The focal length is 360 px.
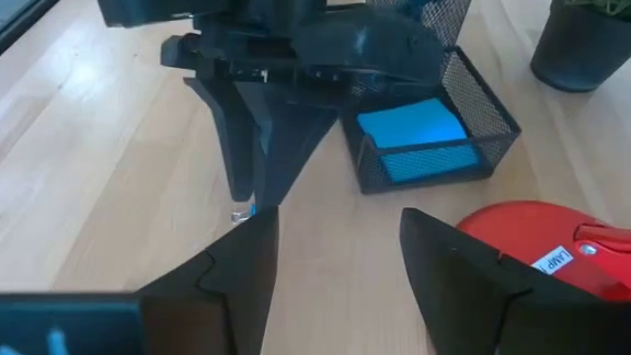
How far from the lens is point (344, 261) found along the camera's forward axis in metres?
0.239

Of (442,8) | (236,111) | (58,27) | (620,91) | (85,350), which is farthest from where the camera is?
(58,27)

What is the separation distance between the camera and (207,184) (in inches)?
10.74

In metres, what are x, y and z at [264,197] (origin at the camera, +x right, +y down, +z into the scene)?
(-0.028, 0.011, 0.193)

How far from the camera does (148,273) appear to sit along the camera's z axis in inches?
9.01

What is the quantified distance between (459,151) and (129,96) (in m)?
0.293

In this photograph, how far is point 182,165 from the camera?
28.3 cm

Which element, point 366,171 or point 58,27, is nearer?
point 366,171

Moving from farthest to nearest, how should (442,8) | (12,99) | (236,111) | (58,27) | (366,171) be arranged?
(58,27)
(12,99)
(442,8)
(366,171)
(236,111)

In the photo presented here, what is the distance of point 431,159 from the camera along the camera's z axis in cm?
25.5

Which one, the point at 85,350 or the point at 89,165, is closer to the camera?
the point at 85,350

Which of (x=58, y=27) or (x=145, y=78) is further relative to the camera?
(x=58, y=27)

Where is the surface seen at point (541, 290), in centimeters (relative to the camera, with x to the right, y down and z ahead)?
(3.8, 1.9, 6.2)

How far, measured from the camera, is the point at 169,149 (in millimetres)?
294

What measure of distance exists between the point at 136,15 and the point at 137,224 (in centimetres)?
16.0

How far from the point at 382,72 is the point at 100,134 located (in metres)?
0.274

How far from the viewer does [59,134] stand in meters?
0.301

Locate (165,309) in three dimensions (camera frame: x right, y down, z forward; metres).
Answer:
(-0.019, 0.017, 0.045)

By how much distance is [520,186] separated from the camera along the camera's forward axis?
0.280 m

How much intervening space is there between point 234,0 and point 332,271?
0.166 metres

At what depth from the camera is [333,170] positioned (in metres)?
0.285

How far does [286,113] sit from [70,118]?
247 mm
